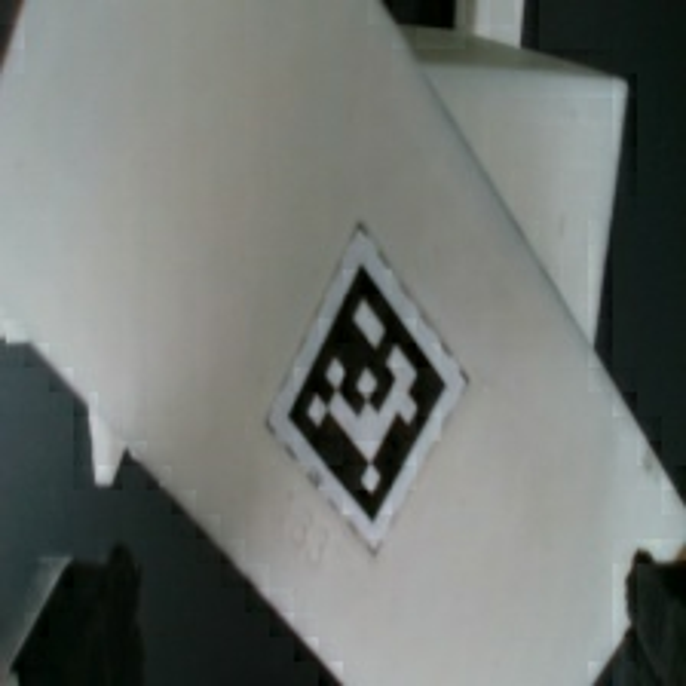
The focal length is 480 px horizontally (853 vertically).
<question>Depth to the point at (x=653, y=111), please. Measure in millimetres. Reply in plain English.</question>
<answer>Measured from the camera, the point at (x=653, y=111) is 251 mm away.</answer>
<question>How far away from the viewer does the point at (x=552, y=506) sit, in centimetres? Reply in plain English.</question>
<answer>The point at (x=552, y=506) sits 9.0 cm from the camera.</answer>
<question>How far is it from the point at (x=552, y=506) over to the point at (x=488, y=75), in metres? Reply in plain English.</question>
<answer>The point at (x=552, y=506) and the point at (x=488, y=75) sit about 0.052 m from each other.</answer>
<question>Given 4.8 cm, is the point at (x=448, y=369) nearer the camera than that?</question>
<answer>no</answer>
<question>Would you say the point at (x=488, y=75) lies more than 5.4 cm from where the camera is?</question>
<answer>yes</answer>
